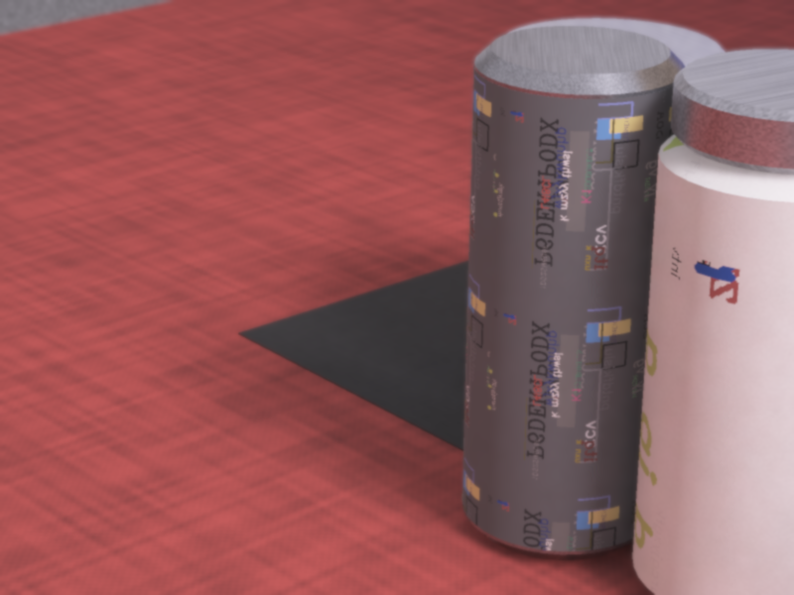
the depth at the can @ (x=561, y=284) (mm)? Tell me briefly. Depth: 500 millimetres.
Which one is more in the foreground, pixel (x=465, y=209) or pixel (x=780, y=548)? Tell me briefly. Pixel (x=780, y=548) is in front.
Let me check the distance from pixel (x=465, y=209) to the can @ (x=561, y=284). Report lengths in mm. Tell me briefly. They're about 288 millimetres apart.
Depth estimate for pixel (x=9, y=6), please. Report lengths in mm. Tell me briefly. Depth: 3494 millimetres.
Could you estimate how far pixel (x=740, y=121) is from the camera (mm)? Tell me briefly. Maybe 451 millimetres.
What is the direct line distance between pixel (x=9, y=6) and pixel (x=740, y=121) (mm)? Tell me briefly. ~3169 millimetres
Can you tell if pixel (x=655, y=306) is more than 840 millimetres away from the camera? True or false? False
